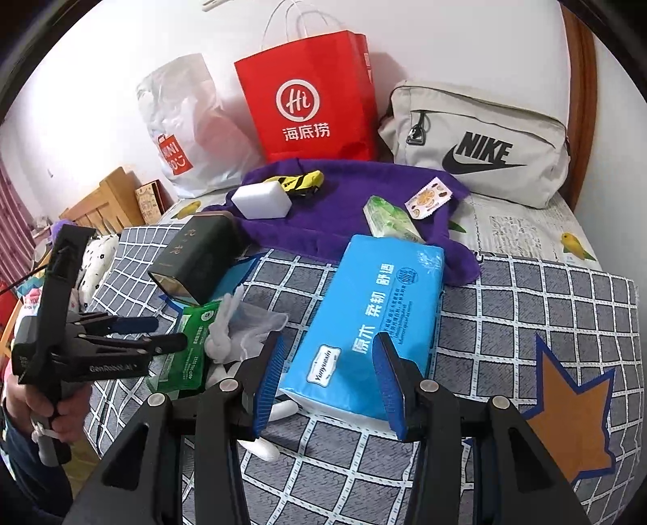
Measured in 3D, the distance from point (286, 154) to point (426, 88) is 0.302 m.
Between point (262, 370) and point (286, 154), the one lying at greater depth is point (286, 154).
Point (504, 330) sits 0.191 m from the camera.
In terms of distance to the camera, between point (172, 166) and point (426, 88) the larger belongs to point (172, 166).
